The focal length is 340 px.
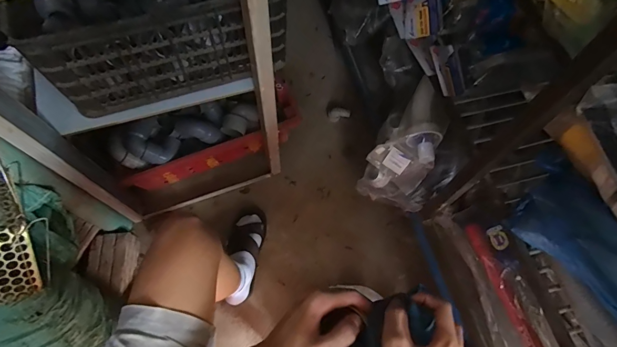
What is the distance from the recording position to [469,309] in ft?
2.478

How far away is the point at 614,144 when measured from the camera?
353mm

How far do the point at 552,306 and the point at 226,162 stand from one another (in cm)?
84.9

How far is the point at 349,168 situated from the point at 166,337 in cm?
79.9

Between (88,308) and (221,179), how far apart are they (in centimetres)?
52.3

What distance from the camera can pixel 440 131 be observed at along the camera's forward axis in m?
0.778

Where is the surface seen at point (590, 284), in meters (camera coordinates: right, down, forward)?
(0.401, 0.158, 0.490)

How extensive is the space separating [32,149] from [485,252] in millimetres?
880

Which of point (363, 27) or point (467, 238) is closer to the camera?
point (467, 238)

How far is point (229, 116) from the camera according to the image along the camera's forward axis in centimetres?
94.8

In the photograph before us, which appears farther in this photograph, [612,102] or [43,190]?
[43,190]

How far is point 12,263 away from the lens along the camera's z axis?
0.474 metres

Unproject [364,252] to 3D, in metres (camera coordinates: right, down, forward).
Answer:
(0.160, 0.226, 0.985)

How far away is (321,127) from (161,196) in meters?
0.543

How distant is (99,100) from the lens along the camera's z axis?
0.674 m

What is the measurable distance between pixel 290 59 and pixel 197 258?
98.8 centimetres

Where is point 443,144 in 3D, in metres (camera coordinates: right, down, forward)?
(0.306, -0.065, 0.778)

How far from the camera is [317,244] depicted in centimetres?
98.9

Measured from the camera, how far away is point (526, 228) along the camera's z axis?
1.744 feet

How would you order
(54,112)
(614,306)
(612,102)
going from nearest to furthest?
(612,102) → (614,306) → (54,112)

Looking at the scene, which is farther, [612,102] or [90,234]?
[90,234]

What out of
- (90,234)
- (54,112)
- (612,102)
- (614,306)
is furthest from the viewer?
(90,234)

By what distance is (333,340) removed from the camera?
0.339m
